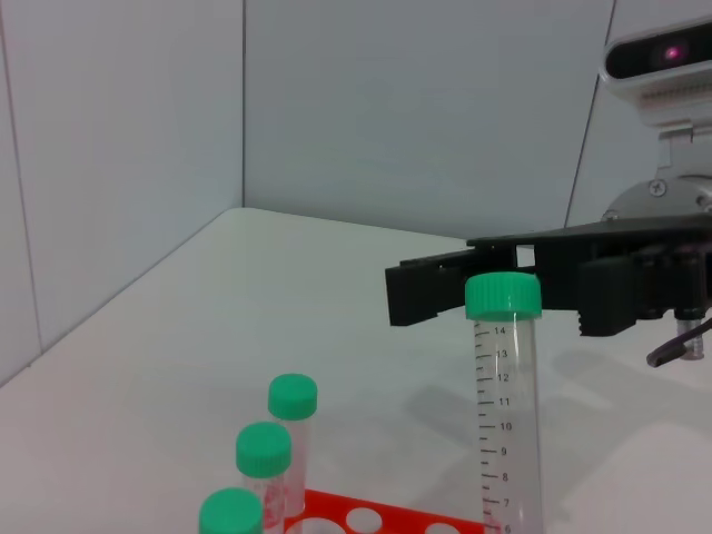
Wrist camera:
**Depth of the surface at [267, 308] from the viewer? No need to be exact.**
The depth is 59 cm.

**Looking at this photo, is the surface at [51, 132] farther from the camera than the surface at [220, 30]? (Y/N)**
N

**Find the real distance, not the image one, between the surface at [55, 140] and the surface at [220, 30]. No need to be exact.**
Roughly 28 cm in a straight line.

**Which is nearer in depth, the surface at [55, 140] or the surface at [365, 21]?**
That would be the surface at [55, 140].

**So how far away from us is the surface at [284, 165] in this picture? No need to be exact.**
It's about 80 cm away.

**What is the direct line distance between the surface at [365, 21] and the surface at [284, 165]? No need to be exact.**
It comes to 18 cm.

**Judging from the image, how far is the surface at [51, 132] from the surface at [444, 171]? No need to be exact.**
approx 44 cm

